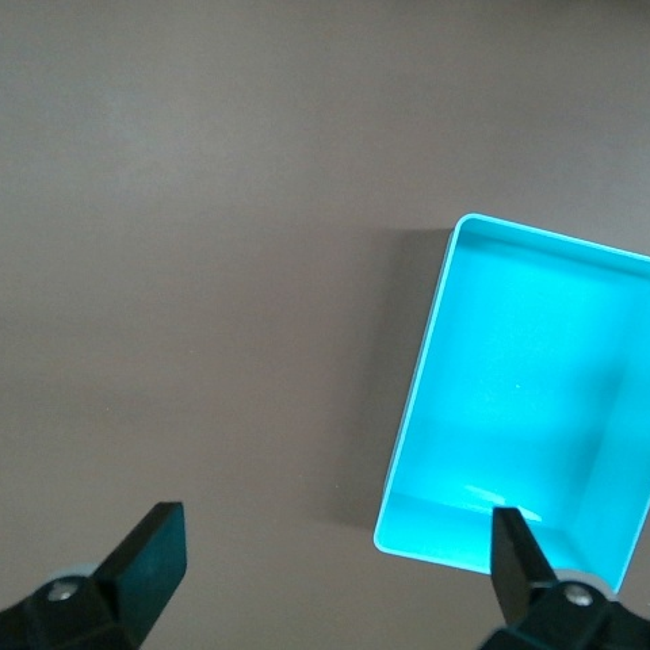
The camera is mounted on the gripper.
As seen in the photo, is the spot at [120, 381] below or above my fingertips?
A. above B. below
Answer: A
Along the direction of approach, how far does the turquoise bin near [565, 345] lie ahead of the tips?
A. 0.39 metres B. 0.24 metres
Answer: A
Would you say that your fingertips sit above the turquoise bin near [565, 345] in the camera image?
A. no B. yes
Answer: A
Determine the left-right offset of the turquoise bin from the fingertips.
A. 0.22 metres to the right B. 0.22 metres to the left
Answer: A
